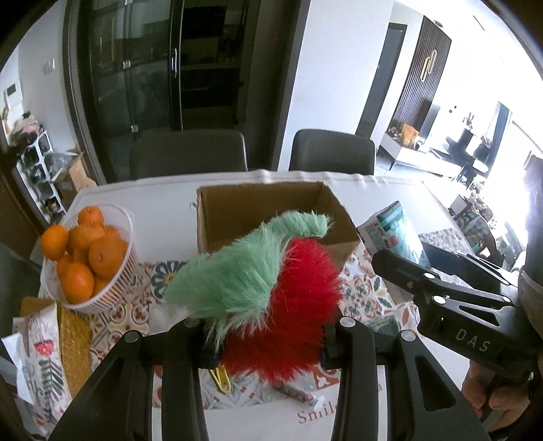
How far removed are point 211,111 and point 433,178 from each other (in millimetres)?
3515

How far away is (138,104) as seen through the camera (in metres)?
1.03

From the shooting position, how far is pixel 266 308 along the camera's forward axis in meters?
0.07

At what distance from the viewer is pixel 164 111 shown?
1.13m

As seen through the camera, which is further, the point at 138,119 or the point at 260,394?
the point at 138,119

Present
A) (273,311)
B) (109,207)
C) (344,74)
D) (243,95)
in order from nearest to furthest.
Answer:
(273,311), (109,207), (344,74), (243,95)

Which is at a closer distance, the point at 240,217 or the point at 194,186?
the point at 240,217

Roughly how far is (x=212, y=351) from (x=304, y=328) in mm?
36

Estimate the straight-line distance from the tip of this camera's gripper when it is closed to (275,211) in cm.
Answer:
28.4

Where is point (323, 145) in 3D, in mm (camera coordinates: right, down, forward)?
(191, -300, 677)

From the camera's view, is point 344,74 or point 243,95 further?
point 243,95

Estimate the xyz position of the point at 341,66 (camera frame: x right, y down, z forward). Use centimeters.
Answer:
(48.0, -108.5, 100.4)

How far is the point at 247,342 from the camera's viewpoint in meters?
0.07

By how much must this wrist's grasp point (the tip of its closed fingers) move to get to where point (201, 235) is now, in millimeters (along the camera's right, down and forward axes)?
(-91, -28, 140)

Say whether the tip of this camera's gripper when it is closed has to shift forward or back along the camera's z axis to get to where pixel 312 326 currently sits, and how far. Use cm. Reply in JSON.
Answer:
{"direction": "back", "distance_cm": 5.7}

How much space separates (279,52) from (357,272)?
1469 millimetres

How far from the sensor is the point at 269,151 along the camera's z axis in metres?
1.57

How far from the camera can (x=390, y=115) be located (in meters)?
2.13

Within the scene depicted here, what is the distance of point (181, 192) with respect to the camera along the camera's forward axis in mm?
530

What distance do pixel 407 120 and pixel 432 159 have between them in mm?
681

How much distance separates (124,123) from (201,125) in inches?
51.02

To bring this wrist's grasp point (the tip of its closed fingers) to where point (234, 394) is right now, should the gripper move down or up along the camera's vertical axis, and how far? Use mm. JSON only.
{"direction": "down", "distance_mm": 229}

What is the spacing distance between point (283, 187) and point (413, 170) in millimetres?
2962

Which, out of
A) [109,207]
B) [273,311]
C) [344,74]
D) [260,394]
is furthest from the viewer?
[344,74]

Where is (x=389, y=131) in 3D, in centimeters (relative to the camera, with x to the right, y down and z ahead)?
(161.4, -132.7, 223.2)

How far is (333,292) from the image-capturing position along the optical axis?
0.08 metres

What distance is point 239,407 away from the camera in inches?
9.57
